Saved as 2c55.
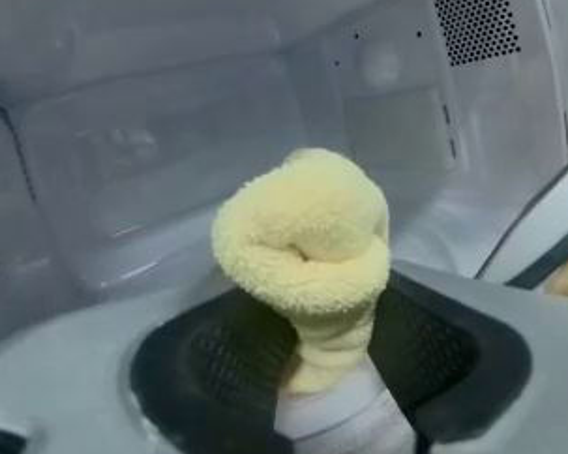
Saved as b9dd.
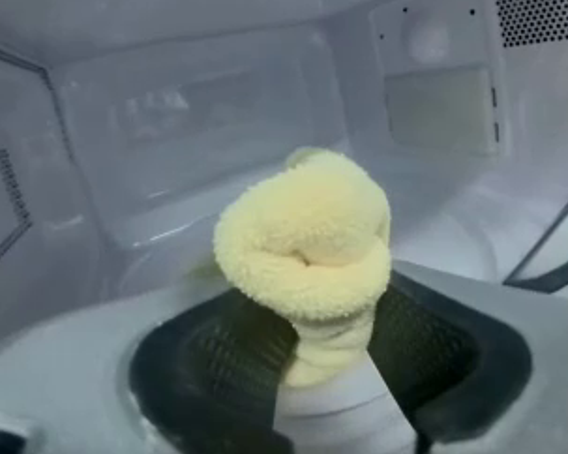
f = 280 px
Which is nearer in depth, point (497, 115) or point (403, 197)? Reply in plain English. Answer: Point (497, 115) is nearer the lens.
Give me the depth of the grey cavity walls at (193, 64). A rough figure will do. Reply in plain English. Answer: Around 23 cm.
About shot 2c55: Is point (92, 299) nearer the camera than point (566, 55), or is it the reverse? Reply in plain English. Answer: It's point (566, 55).
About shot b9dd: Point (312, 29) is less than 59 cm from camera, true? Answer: yes
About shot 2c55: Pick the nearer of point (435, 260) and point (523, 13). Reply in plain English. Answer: Looks like point (523, 13).
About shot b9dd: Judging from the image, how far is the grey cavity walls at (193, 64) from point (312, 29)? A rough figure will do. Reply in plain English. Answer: Around 13 cm.
